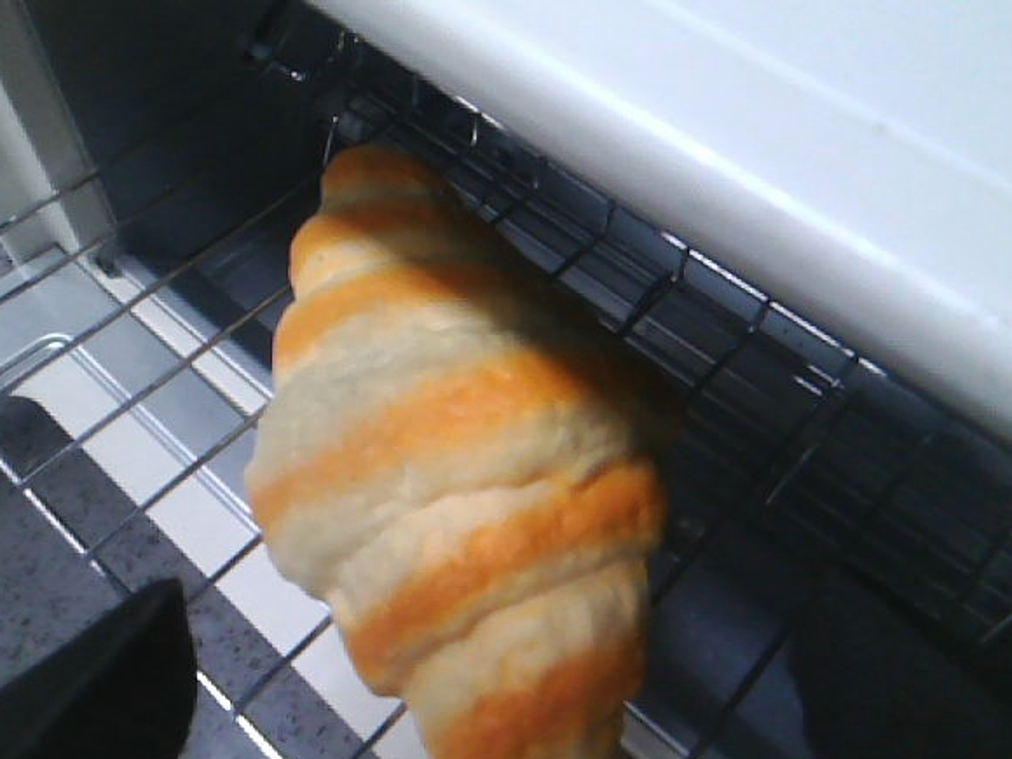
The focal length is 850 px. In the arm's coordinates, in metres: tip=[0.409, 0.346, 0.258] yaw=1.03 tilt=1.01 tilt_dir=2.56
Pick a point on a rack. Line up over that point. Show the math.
Rack: pixel (815, 463)
Where the gripper would land: (497, 698)
Offset right in the image ~ 0.098 m
Offset up in the image ~ 0.089 m
Image right, in the arm's axes = (cos(yaw), sin(yaw)) = (cos(1.03), sin(1.03)) = (0.515, 0.857)
Image up, in the arm's axes = (-sin(yaw), cos(yaw)) = (-0.857, 0.515)
Move = offset right * image right + offset up * image up = 0.098 * (0.515, 0.857) + 0.089 * (-0.857, 0.515) = (-0.026, 0.130) m
New position = tip + move = (0.409, 0.346) + (-0.026, 0.130) = (0.383, 0.476) m
Distance to move = sqrt((-0.026)**2 + 0.130**2) = 0.133 m
Lined up before moving (within 0.02 m)? 0.133 >= 0.02, so no
